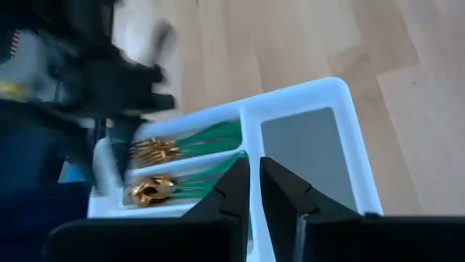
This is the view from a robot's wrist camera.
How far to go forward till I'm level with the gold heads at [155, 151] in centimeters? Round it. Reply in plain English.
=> Close to 24 centimeters.
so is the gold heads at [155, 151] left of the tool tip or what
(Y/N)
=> Y
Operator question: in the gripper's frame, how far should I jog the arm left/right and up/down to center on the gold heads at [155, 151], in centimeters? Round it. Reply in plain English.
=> It's 13 centimeters to the left and 11 centimeters down.
